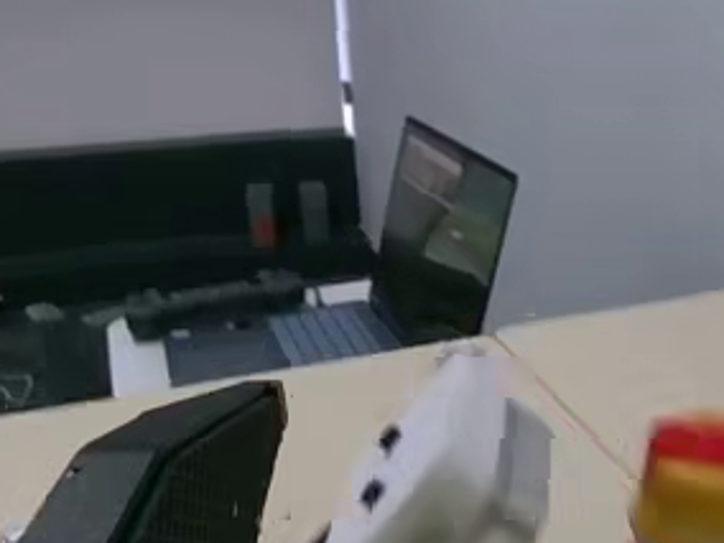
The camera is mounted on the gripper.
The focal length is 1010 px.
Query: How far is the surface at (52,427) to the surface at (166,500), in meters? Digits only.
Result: 0.578
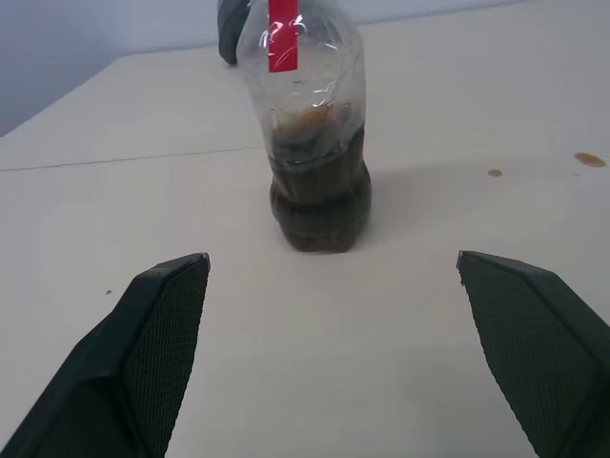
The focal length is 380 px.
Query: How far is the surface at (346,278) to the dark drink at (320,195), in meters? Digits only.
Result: 0.050
